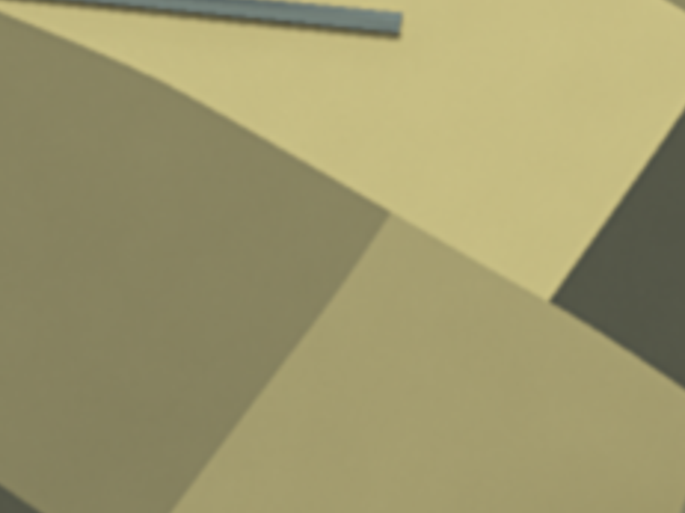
(1) Judging from the image, how far is point x=179, y=131 from point x=182, y=75? [cm] Just the number.
Solution: 0.9
(2) Along the viewing direction, how far away is point x=398, y=369? [cm] Just the number.
Solution: 18.9
(3) How much distance separates the camera from point x=182, y=75? [cm] Just the number.
Solution: 21.1
(4) need distance point x=398, y=369 to point x=256, y=375
[cm] Just the number.
Solution: 1.7
(5) Where along the depth axis is point x=244, y=375, counting from the camera? [cm] Just the number.
Solution: 19.0
